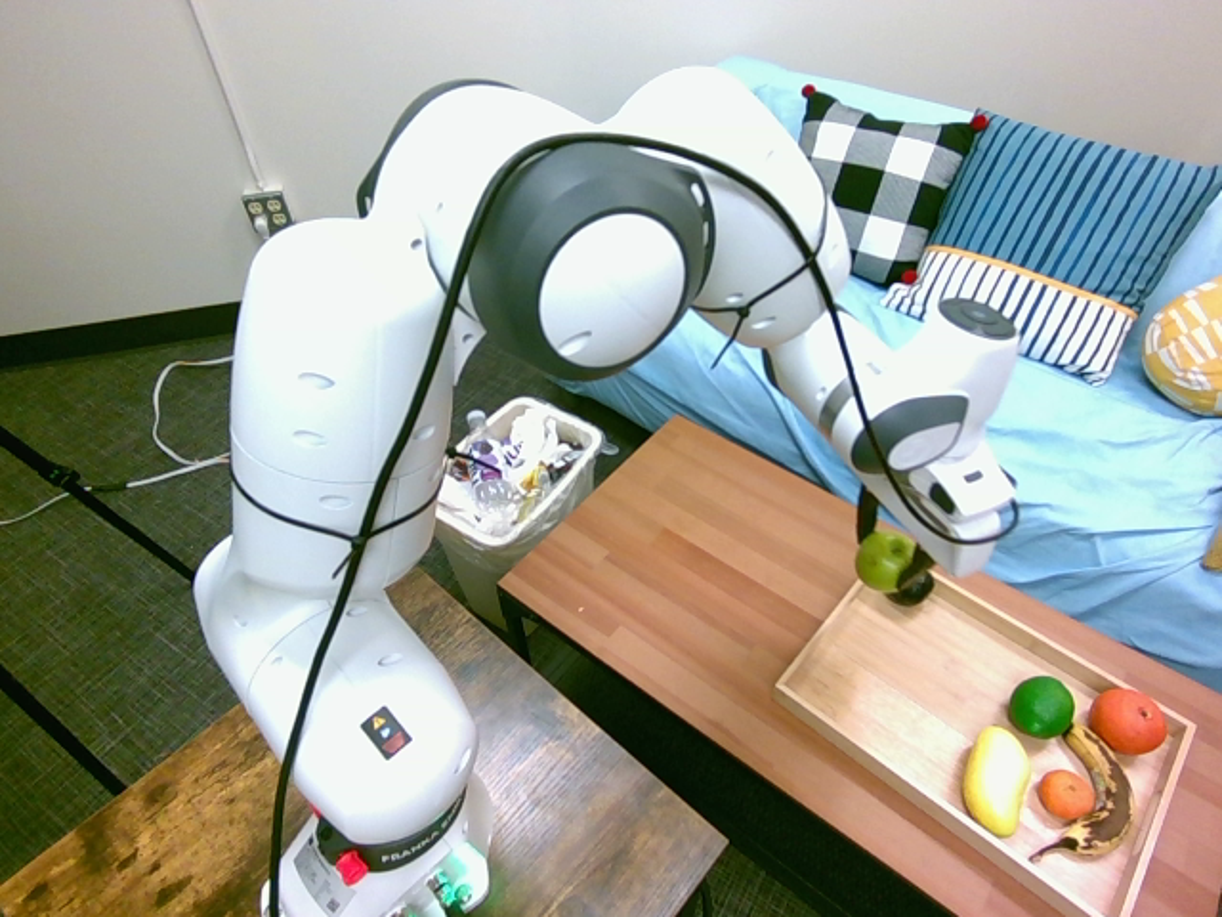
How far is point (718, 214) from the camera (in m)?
0.401
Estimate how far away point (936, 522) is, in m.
0.752
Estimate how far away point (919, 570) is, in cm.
81.5
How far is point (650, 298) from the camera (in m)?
0.333
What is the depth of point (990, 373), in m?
0.638
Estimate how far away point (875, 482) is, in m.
0.829
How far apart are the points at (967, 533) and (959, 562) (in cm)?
3.6
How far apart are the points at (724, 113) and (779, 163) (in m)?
0.042
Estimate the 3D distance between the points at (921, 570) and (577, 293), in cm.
63.7
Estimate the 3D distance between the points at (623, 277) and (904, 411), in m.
0.377
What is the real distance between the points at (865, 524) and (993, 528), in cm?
18.1
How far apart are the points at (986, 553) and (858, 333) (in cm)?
25.1
